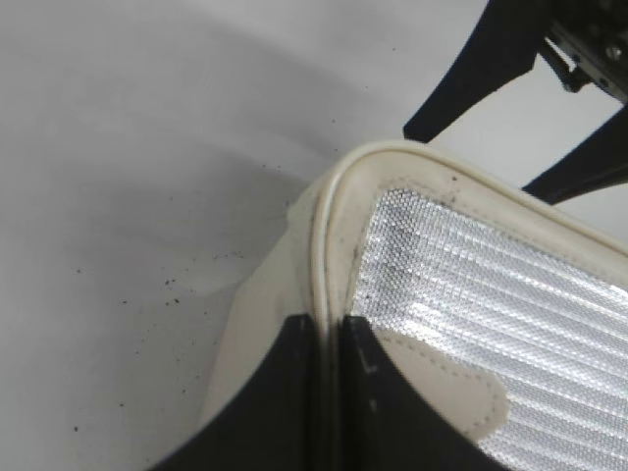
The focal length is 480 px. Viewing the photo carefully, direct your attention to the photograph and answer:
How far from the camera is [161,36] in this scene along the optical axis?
295 mm

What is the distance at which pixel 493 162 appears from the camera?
1.094 ft

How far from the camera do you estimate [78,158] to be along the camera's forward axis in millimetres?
258

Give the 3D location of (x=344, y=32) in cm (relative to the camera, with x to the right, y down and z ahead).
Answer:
(2.1, -12.9, 33.4)

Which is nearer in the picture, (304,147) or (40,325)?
(40,325)

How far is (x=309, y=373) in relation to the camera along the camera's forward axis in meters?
0.098

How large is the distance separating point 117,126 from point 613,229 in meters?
0.334

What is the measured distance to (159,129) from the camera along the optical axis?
27.6cm

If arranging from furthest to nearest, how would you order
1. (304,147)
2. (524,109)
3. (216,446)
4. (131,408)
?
(524,109) > (304,147) > (131,408) > (216,446)

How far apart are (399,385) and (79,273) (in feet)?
0.663

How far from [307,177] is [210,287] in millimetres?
88

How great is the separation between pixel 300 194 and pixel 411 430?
8.68 inches

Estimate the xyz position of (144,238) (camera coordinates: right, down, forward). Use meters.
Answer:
(-0.089, 0.010, 0.254)

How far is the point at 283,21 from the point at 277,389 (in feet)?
0.949

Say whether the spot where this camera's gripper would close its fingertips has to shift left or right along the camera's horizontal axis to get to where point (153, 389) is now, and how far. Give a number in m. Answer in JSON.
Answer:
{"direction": "left", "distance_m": 0.079}

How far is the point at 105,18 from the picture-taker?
11.37 inches

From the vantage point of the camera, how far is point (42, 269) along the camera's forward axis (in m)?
0.236

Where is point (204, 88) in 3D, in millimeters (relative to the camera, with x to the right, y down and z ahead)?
(-66, -79, 292)

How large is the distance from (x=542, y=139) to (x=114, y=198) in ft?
0.953

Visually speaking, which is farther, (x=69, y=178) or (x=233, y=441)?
(x=69, y=178)

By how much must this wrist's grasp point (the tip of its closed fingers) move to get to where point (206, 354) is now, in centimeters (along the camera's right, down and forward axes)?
(-5.7, 3.3, 12.4)

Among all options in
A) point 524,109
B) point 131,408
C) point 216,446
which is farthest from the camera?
point 524,109

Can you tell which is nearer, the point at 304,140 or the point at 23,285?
the point at 23,285

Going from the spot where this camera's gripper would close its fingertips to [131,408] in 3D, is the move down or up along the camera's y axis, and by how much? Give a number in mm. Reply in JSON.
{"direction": "down", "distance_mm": 53}

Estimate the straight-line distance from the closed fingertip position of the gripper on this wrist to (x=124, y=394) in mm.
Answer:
150

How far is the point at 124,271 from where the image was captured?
0.807ft

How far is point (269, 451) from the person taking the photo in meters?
0.066
